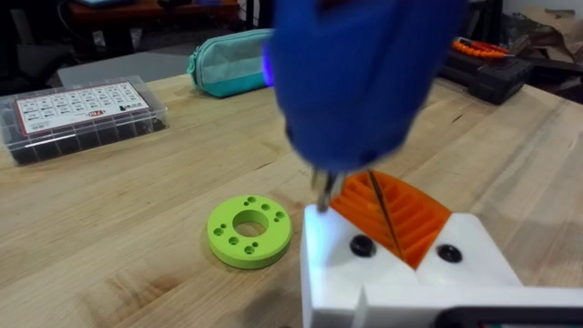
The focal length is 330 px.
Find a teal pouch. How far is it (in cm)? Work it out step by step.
Position in the image: (228, 63)
Opposite edges: (225, 34), (237, 93)
Span in the image = √((237 - 225)² + (93 - 34)²) = 60 px
Physical span ≈ 10.1 cm
Depth = focal length · physical span / span in the image = 330 · 10.1 / 60 = 55.5 cm
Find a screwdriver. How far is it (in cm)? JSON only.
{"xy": [359, 82], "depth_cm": 7.4}
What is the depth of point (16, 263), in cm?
30.5
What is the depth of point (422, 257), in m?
0.096
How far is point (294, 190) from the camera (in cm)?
42.2
